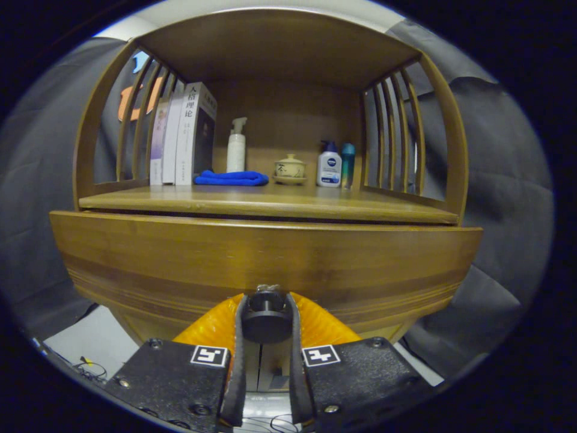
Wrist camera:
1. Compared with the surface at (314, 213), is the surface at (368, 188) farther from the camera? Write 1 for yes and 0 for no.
1
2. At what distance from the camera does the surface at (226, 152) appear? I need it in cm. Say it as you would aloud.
Forty-nine centimetres.
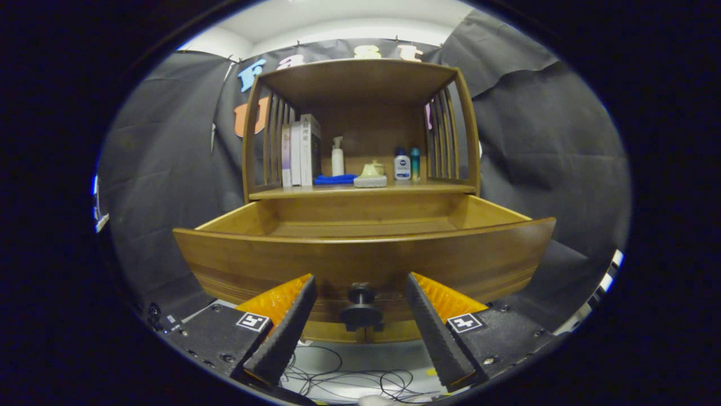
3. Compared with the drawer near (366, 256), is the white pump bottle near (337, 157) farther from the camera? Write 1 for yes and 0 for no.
1
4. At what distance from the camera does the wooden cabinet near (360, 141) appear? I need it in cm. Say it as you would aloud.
Sixty-nine centimetres.
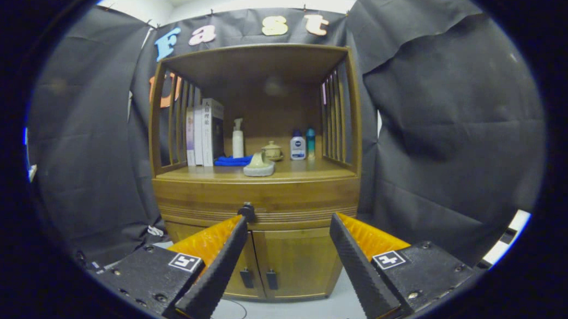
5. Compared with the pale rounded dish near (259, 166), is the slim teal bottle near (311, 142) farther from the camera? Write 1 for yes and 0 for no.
1
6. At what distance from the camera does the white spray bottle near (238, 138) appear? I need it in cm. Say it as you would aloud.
Seventy centimetres.
